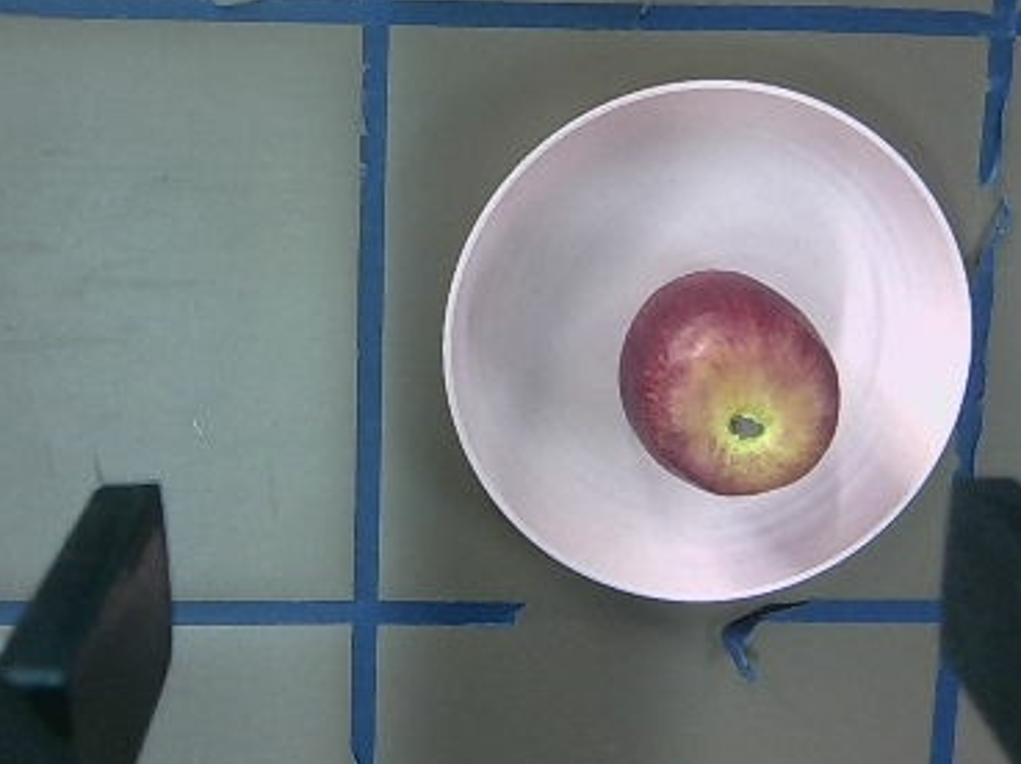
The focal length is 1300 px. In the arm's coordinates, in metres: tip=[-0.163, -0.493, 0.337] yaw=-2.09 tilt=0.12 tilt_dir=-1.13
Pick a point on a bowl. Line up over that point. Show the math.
Bowl: pixel (698, 175)
Spot straight below the gripper: (453, 205)
Offset right in the picture ≈ 0.092 m
Offset up in the picture ≈ 0.010 m
Picture right, in the arm's axes = (cos(yaw), sin(yaw)) = (cos(-2.09), sin(-2.09)) = (-0.496, -0.868)
Picture up, in the arm's axes = (-sin(yaw), cos(yaw)) = (0.868, -0.496)
Move = offset right × picture right + offset up × picture up = 0.092 × (-0.496, -0.868) + 0.010 × (0.868, -0.496) = (-0.037, -0.085) m
Target = tip + move = (-0.163, -0.493) + (-0.037, -0.085) = (-0.200, -0.578) m
Distance to move = √((-0.037)² + (-0.085)²) = 0.093 m
Lined up already (within 0.02 m)? 0.093 ≥ 0.02, so no
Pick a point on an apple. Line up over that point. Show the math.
Apple: pixel (729, 372)
Spot straight below the gripper: (453, 205)
Offset right in the picture ≈ 0.088 m
Offset up in the picture ≈ -0.049 m
Picture right, in the arm's axes = (cos(yaw), sin(yaw)) = (cos(-2.09), sin(-2.09)) = (-0.496, -0.868)
Picture up, in the arm's axes = (-sin(yaw), cos(yaw)) = (0.868, -0.496)
Move = offset right × picture right + offset up × picture up = 0.088 × (-0.496, -0.868) + (-0.049) × (0.868, -0.496) = (-0.086, -0.052) m
Target = tip + move = (-0.163, -0.493) + (-0.086, -0.052) = (-0.249, -0.545) m
Distance to move = √((-0.086)² + (-0.052)²) = 0.100 m
Lined up already (within 0.02 m)? 0.100 ≥ 0.02, so no
